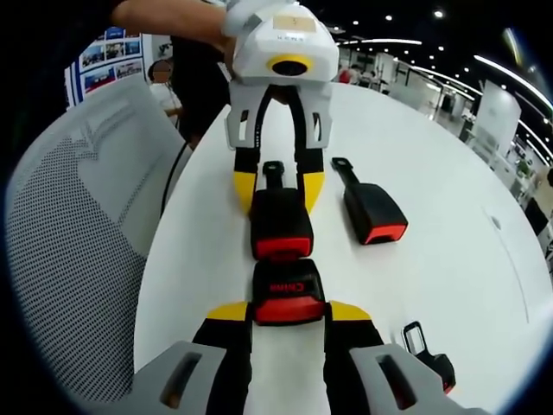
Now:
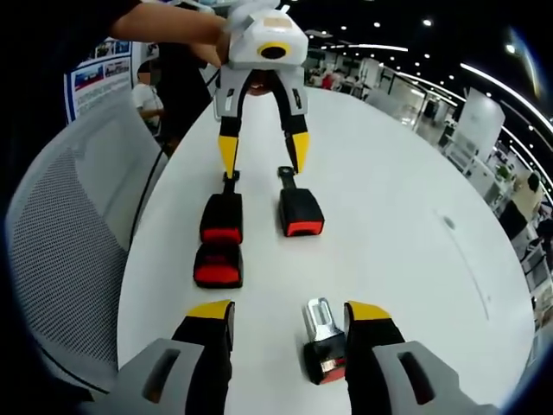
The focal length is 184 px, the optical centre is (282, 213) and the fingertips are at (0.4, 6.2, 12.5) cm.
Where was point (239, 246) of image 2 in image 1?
[313, 263]
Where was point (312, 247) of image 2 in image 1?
[392, 257]
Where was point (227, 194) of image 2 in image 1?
[275, 190]
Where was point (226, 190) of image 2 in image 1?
[270, 185]
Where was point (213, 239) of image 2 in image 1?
[273, 254]
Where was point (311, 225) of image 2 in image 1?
[394, 229]
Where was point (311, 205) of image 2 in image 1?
[388, 204]
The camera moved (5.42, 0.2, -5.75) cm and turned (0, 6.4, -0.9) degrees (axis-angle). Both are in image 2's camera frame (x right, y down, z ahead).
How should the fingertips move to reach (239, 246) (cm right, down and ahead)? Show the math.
In image 1: (313, 263)
Lens distortion: small
Corrected for the turn = (313, 263) rotated by (0, -6.4, 0.9) degrees = (291, 263)
Shift in x = 291 - 239 = 52 px
Pixels from centre = 291 - 282 = 9 px
Depth = (focal length * move right - pixels from centre * move ahead) / shift = (184 * 5.42 - 9 * (-5.75)) / 52 = (997.28 - (-51.75)) / 52 = 1049.03 / 52 = 20.2 cm
Right of the camera ~ -4.9 cm
Down from the camera ~ 3.8 cm
From the fingertips = (right, down, depth) - fingertips = (-4.9, 3.8, 20.2) - (0.4, 6.2, 12.5) = (-5.3, -2.4, 7.7) cm
Between the fingers? no
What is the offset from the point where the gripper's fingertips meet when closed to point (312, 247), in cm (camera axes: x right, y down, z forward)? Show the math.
In image 1: (392, 257)
Lens distortion: too large to triangulate
Estimated depth ~ 22.6 cm
Right of the camera = (x - centre x) * depth / focal length = (312 - 282) * 22.6 / 184 = 3.7 cm
Down from the camera = (y - centre y) * depth / focal length = (247 - 213) * 22.6 / 184 = 4.2 cm
From the fingertips = (right, down, depth) - fingertips = (3.7, 4.2, 22.6) - (0.4, 6.2, 12.5) = (3.3, -2.0, 10.1) cm
Between the fingers? no
